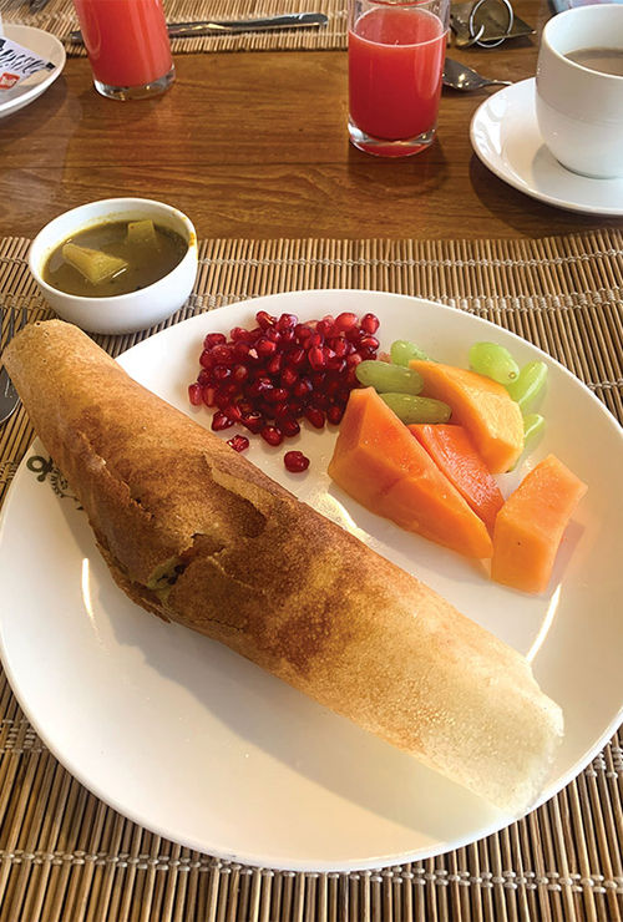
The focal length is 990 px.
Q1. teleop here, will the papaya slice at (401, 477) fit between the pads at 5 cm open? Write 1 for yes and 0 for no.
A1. 1

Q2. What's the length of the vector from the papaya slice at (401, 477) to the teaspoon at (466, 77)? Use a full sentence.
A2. Going straight from the papaya slice at (401, 477) to the teaspoon at (466, 77) covers 36.5 cm.

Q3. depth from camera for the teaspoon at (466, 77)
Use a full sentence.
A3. From where the picture was taken, the teaspoon at (466, 77) is about 66.4 cm away.

